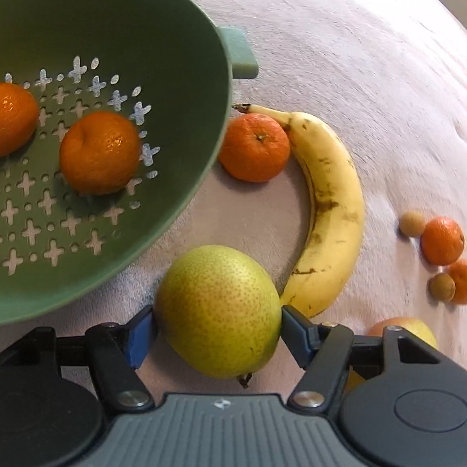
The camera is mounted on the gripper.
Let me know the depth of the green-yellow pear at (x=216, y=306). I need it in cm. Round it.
12 cm or so.

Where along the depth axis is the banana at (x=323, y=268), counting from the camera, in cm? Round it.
It's roughly 17 cm from the lens.

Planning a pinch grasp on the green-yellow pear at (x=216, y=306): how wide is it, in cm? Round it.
roughly 6 cm

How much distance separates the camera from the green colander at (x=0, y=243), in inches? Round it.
About 6 in from the camera.

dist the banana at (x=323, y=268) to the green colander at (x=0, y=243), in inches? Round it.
Looks like 8 in.

